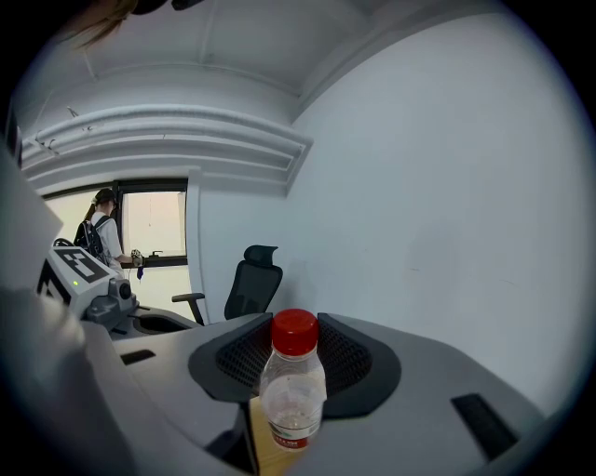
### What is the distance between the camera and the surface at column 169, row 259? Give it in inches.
47.3 inches

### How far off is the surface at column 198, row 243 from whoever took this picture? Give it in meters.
1.179 meters

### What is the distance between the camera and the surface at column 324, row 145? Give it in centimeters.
102.3 centimeters

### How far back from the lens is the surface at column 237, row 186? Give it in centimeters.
131.5 centimeters

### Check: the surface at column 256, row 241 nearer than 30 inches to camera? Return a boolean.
false

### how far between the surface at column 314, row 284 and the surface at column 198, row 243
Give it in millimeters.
1139 millimeters

